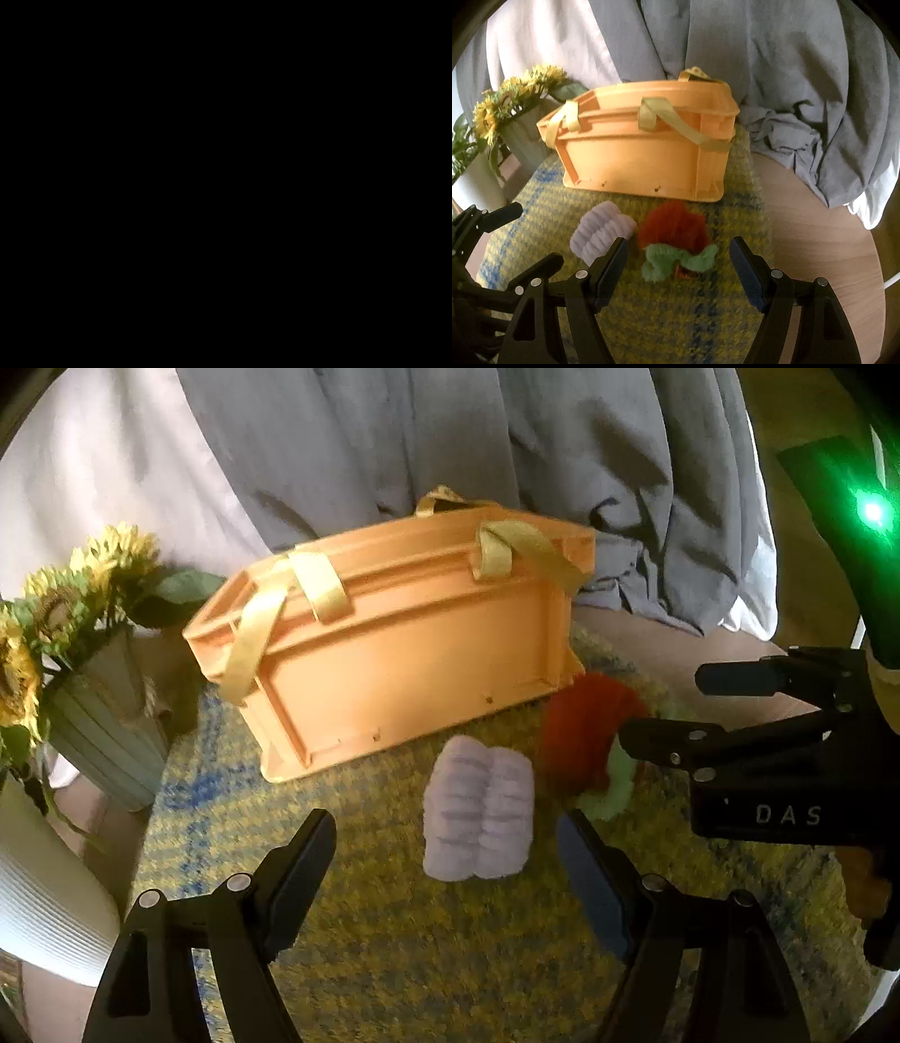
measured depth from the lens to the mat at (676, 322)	0.14m
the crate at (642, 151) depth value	0.22m
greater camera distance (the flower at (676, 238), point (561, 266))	The flower at (676, 238)
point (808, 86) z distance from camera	0.23m
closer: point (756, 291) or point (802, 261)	Point (756, 291)
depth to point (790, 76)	0.23m
